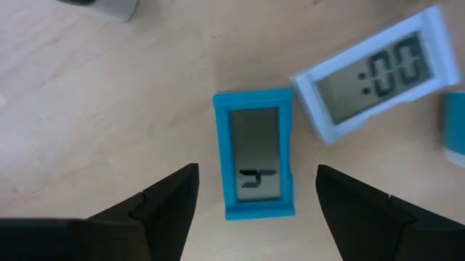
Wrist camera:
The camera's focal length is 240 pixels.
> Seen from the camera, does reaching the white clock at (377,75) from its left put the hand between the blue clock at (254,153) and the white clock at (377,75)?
yes
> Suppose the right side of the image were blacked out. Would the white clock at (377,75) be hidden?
yes
